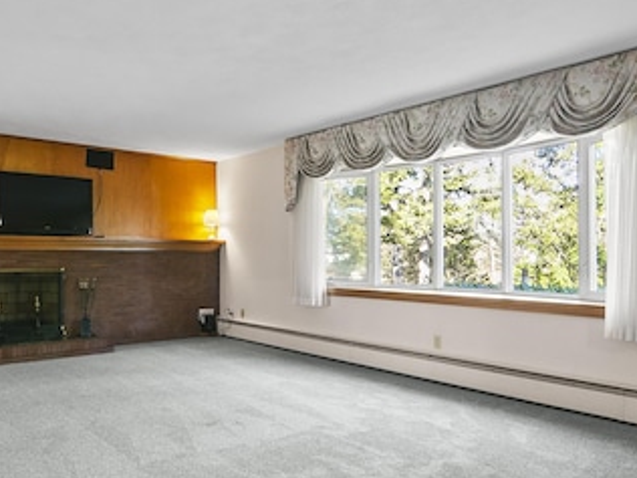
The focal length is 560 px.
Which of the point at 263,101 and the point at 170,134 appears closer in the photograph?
the point at 263,101

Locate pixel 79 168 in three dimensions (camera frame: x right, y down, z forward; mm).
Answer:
(-2930, -855, 6672)

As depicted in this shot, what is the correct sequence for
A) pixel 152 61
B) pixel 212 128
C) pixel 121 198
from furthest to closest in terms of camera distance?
pixel 121 198
pixel 212 128
pixel 152 61

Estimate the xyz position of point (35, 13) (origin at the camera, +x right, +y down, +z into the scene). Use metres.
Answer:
(-1.61, -1.28, 3.11)

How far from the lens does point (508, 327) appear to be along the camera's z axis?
454 centimetres

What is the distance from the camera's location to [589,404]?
405cm

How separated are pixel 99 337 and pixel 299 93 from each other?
3970mm

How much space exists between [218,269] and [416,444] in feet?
16.6

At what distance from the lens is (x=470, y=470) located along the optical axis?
9.69 ft

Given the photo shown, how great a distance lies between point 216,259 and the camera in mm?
7907

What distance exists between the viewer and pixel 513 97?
439 cm

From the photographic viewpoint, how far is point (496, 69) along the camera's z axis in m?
4.18

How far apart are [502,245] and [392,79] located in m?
1.64

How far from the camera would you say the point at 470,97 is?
4.67 metres

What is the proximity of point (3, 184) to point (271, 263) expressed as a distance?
3.17 m

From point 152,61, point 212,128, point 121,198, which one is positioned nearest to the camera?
point 152,61

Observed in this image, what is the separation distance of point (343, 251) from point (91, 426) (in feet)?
11.0

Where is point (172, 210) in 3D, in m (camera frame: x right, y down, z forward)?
(-2.00, -0.38, 7.46)

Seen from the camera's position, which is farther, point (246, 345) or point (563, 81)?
point (246, 345)

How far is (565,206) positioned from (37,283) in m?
5.54

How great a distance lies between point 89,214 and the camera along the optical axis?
6599mm

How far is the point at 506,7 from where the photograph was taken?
3.17 m
